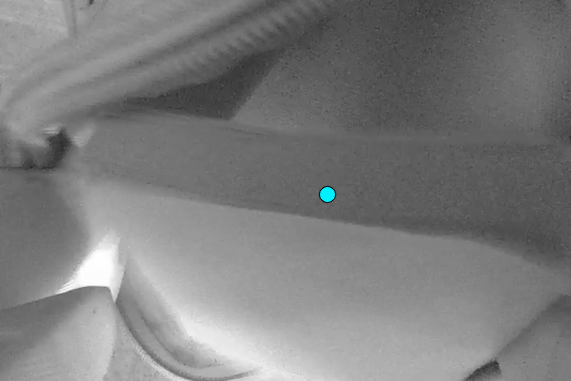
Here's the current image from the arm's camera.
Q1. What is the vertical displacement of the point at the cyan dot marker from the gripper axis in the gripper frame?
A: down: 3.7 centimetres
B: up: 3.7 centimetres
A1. B

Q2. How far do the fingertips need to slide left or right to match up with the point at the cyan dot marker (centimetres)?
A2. Right: 0.4 centimetres

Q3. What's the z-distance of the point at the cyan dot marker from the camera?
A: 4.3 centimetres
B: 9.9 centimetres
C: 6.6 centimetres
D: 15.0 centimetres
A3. C

